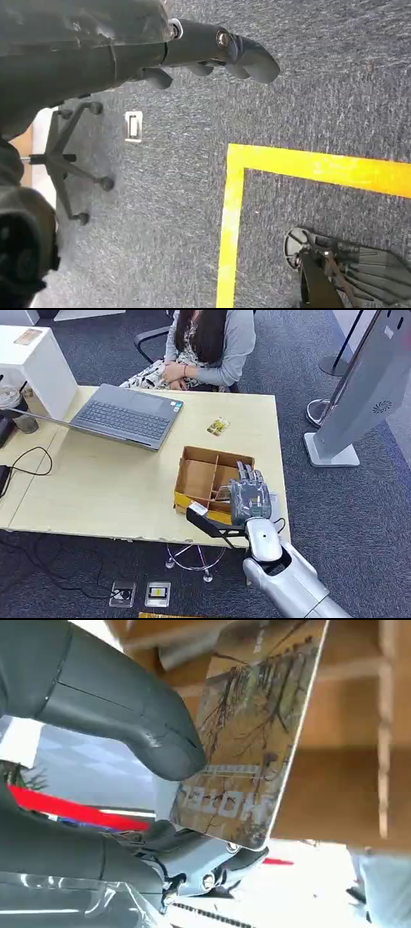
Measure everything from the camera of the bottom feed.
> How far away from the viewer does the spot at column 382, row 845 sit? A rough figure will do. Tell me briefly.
In this image, the depth of the spot at column 382, row 845 is roughly 20 centimeters.
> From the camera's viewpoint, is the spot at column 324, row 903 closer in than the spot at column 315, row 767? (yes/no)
No
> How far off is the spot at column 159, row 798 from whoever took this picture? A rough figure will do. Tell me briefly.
In camera coordinates, the spot at column 159, row 798 has a depth of 123 centimeters.
